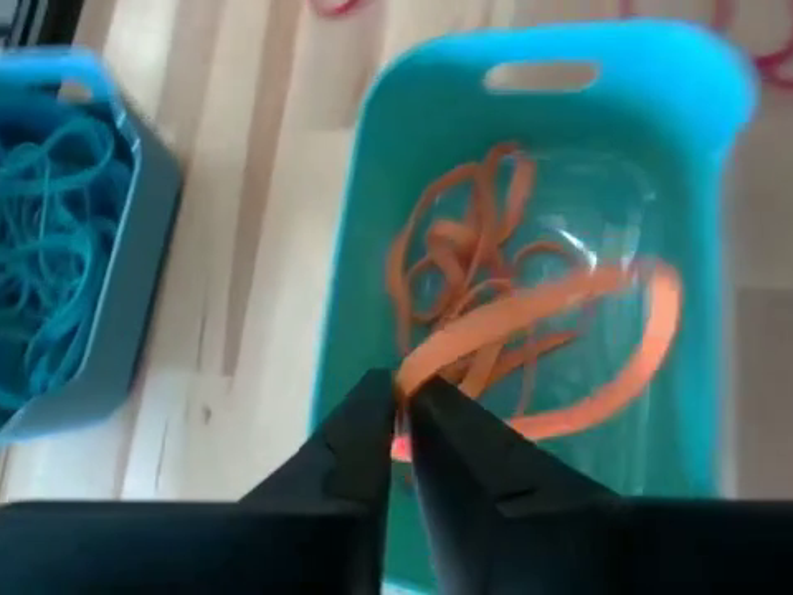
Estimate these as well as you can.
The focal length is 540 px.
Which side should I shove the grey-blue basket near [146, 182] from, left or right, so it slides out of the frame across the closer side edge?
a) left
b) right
b
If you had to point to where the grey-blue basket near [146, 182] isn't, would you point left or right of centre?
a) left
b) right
b
